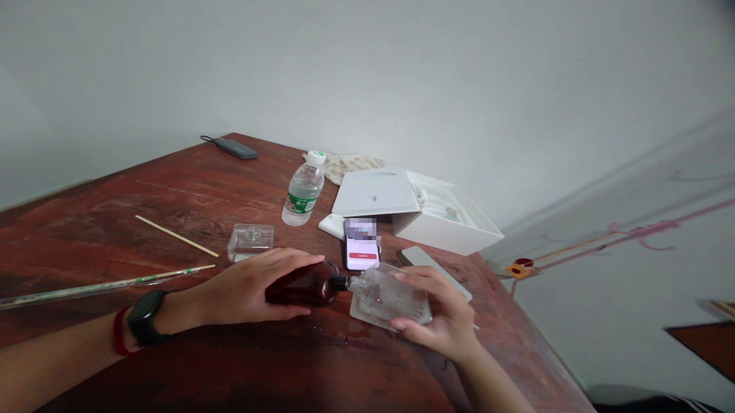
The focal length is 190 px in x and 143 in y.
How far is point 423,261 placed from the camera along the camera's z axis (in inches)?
18.46

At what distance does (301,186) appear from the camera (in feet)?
1.125

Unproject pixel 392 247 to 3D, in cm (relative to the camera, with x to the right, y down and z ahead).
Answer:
(5.7, 13.6, 49.2)

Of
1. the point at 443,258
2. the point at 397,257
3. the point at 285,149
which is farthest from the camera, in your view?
the point at 285,149

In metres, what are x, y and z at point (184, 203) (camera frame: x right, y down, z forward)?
(-0.393, -0.008, 0.343)

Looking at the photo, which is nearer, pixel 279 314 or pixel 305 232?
pixel 279 314

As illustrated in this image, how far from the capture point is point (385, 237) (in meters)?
0.510

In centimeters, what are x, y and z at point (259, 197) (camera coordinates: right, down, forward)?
(-28.4, -3.3, 45.9)

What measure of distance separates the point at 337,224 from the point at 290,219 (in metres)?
0.112

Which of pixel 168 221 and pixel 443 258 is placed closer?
pixel 168 221

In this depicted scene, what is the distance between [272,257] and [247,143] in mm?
724

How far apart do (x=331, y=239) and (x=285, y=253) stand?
195mm

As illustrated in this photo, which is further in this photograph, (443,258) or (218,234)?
(443,258)

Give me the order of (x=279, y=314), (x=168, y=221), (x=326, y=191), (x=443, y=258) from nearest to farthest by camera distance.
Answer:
(x=279, y=314) < (x=168, y=221) < (x=443, y=258) < (x=326, y=191)

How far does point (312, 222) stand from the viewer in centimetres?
45.6

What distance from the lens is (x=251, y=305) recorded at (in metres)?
0.188

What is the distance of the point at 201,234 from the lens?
0.304m

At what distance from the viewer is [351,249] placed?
39.9cm

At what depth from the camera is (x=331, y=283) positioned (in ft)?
0.780

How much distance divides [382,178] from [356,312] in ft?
1.647

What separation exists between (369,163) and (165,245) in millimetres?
744

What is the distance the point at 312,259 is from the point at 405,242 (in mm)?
334

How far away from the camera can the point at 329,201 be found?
0.546 meters
